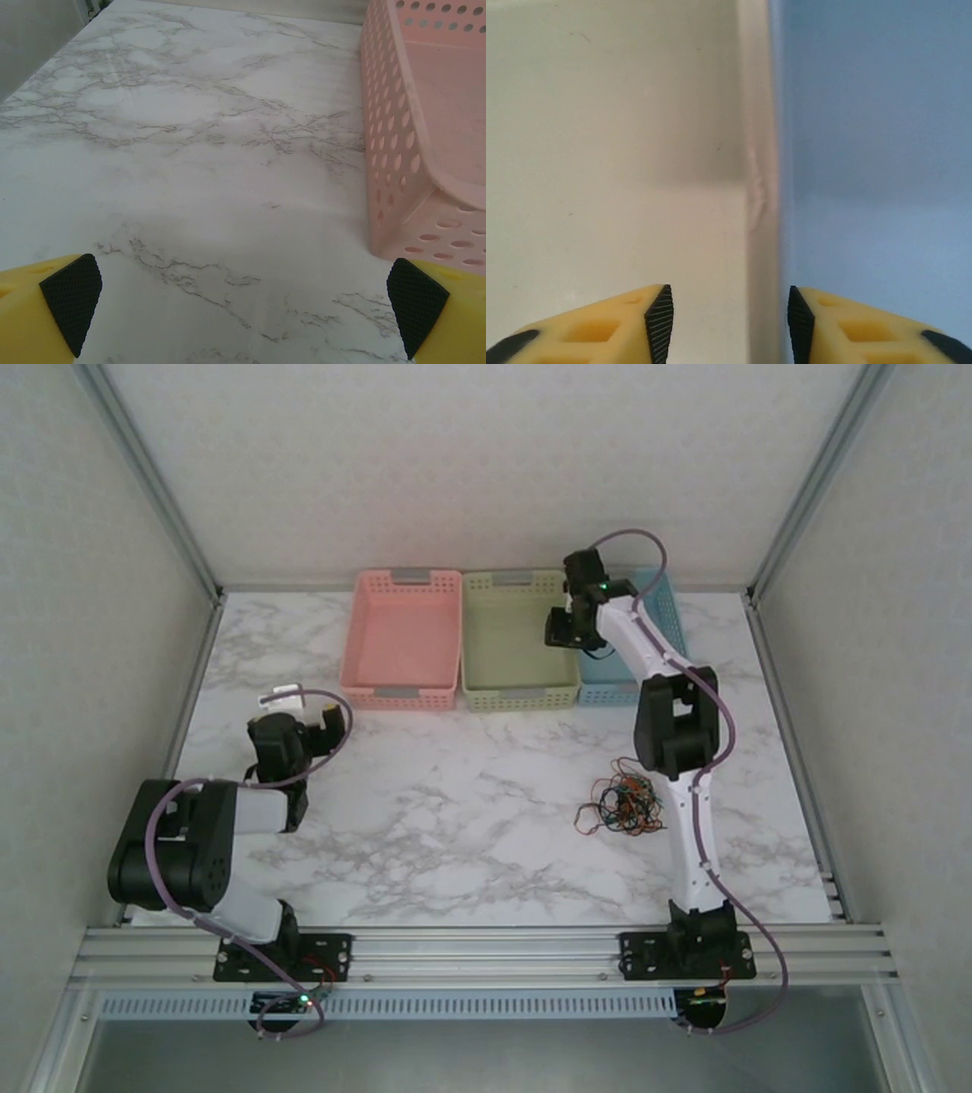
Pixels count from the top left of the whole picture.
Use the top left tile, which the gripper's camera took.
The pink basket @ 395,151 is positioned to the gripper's right.
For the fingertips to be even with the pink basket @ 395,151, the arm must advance 7 centimeters.
